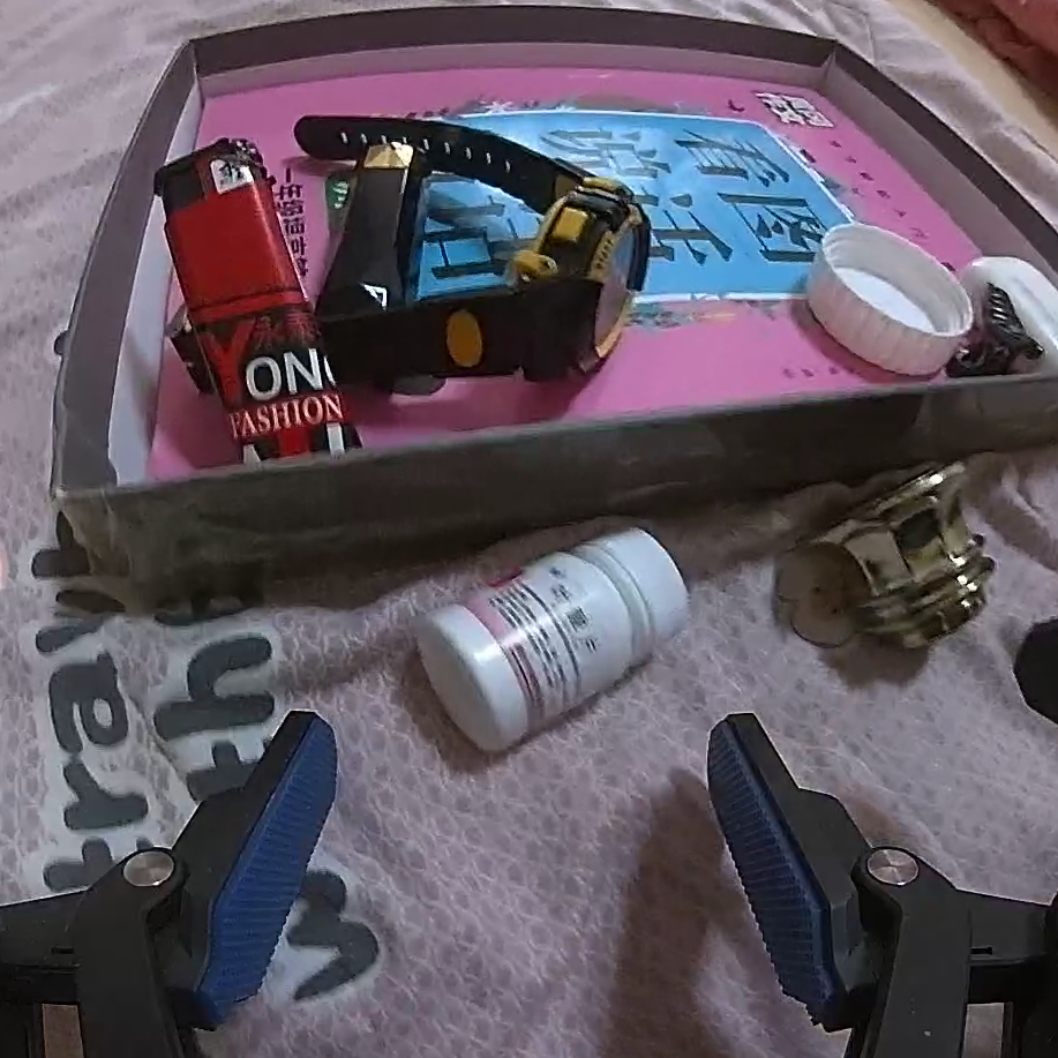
[request] With y measured upward from the image's bottom edge, is the y of the black-and-yellow watch less than the y of the brass knob?
[reply] No.
[request] Does the black-and-yellow watch sit sideways between the brass knob and the image's right edge?
[reply] No.
[request] If the red lighter rolls and bumps the brass knob, does the brass knob get pushed right or left as the camera sees it?
[reply] Right.
[request] If a scanner swept across the photo starting from its left edge, which would it reach first, the red lighter or the white pill bottle @ (x=553, y=632)?
[reply] The red lighter.
